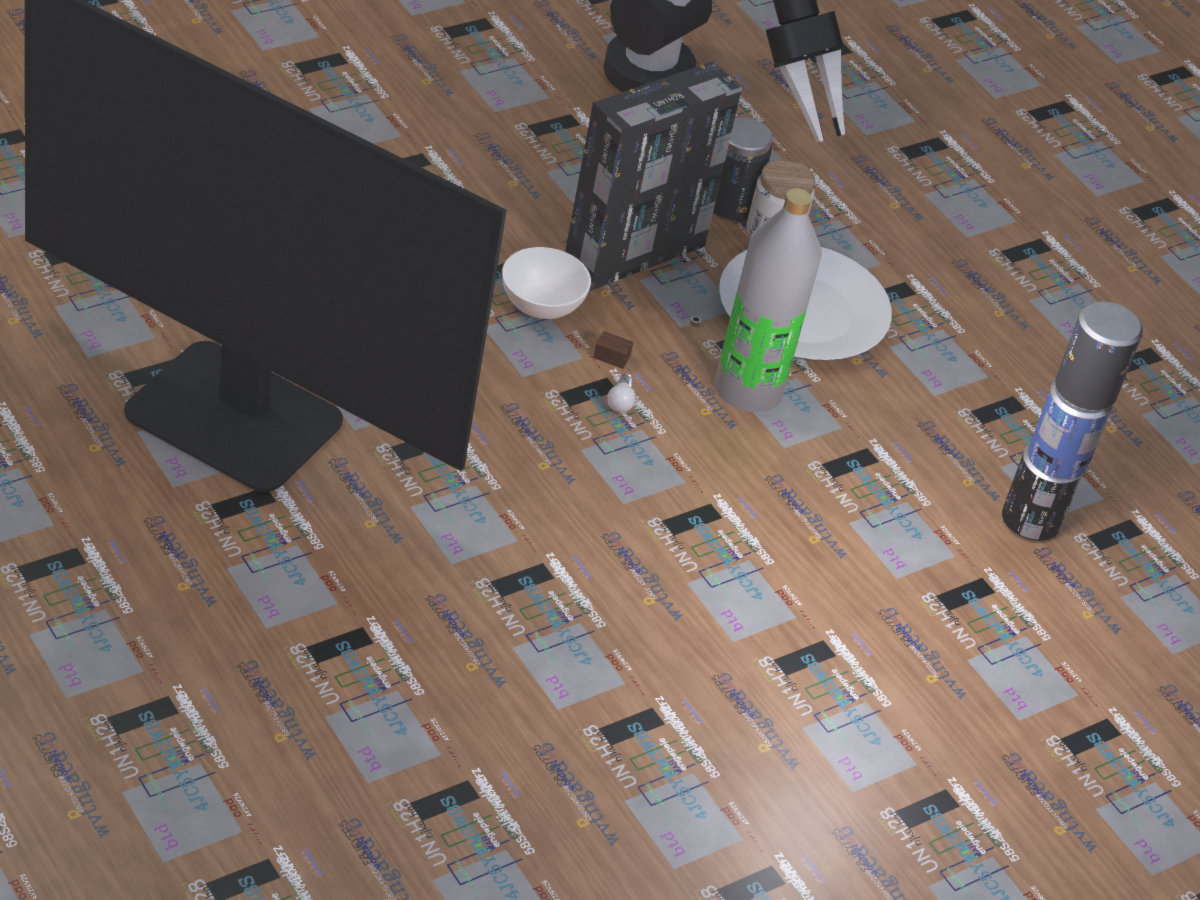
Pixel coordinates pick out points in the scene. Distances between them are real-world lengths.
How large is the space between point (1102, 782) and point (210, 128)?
1220 mm

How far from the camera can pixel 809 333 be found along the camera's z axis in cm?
340.3

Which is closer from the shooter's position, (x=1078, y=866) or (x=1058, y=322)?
(x=1078, y=866)

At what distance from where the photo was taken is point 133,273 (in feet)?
10.101

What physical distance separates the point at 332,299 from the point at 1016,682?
2.929 feet

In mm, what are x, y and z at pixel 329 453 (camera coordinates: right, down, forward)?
(-320, 4, 3126)

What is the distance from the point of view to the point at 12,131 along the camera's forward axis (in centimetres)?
345.5

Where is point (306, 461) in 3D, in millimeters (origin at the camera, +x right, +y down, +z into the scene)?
(-345, 14, 3107)

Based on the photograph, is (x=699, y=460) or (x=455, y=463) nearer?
(x=455, y=463)

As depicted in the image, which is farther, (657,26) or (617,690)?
(657,26)

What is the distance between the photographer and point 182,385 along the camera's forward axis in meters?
3.155

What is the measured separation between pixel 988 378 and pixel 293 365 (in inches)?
36.55

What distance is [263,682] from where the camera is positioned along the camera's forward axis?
2865 millimetres

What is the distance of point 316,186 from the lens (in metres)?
2.838

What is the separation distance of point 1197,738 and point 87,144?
1.429 metres

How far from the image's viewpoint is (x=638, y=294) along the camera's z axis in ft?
11.197

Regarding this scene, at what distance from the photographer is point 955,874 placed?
2822 mm

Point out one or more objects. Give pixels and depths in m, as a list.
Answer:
- box [651, 172]: 3.315 m
- block [613, 349]: 3.293 m
